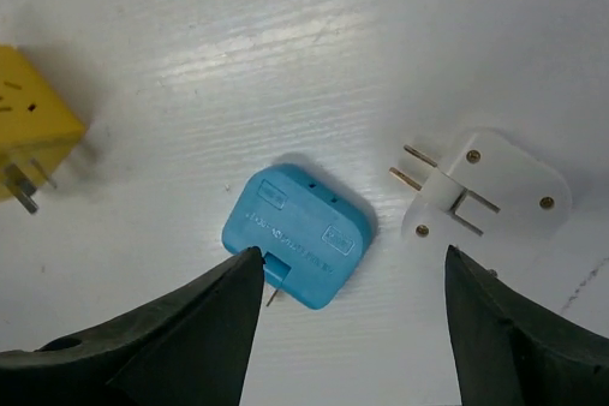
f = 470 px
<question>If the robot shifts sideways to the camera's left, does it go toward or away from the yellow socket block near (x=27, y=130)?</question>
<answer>toward</answer>
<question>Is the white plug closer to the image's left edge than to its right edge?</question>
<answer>no</answer>
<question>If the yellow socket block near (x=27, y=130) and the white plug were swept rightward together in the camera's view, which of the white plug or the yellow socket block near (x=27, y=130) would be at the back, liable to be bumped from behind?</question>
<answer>the yellow socket block</answer>
